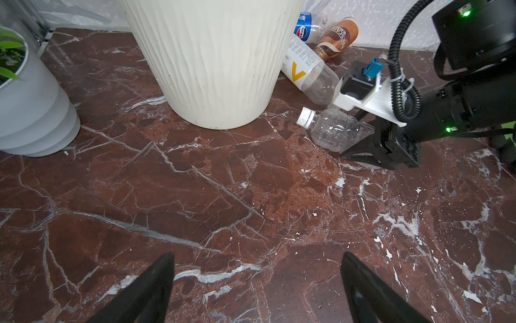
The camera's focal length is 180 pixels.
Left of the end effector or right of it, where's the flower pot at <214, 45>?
Left.
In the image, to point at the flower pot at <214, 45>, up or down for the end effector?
Up.
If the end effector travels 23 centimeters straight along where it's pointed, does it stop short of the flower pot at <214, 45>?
Nope.
